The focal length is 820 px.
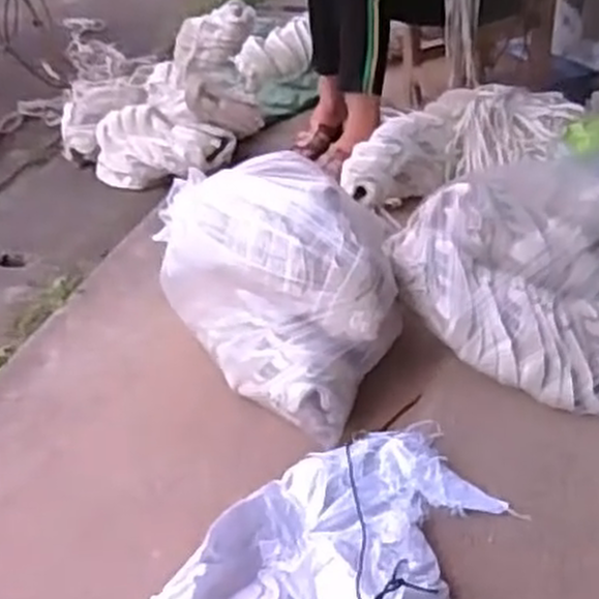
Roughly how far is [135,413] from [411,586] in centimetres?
64.9

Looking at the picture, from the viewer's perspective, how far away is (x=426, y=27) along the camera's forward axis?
7.666 feet

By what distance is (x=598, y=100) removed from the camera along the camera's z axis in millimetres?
2207

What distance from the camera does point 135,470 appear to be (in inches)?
52.97

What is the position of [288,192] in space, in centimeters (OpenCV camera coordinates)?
(-1.4, -17.4, 144.4)

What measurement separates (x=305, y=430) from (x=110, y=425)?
1.131ft

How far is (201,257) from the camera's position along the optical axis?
145.8cm

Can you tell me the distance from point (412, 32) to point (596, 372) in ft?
4.262

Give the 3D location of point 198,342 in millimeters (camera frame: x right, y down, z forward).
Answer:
(-181, 84, 1540)

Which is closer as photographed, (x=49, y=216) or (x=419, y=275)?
(x=419, y=275)

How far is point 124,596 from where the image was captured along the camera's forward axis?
1163 mm

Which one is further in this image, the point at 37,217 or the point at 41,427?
the point at 37,217

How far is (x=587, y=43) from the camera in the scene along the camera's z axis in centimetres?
254.9

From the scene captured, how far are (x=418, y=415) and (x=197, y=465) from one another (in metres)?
0.372

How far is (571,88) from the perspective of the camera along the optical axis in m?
2.364

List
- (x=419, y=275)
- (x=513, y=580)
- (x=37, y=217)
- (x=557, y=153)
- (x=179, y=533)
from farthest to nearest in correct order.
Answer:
(x=37, y=217), (x=557, y=153), (x=419, y=275), (x=179, y=533), (x=513, y=580)

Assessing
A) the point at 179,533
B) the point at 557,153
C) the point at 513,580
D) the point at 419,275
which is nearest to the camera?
the point at 513,580

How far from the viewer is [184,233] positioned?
146.4cm

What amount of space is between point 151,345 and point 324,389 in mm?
419

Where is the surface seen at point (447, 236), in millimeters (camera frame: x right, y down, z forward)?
(254, -106, 1410)

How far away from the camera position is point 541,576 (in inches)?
41.43

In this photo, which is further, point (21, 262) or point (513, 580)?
point (21, 262)

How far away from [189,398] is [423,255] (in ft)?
1.544
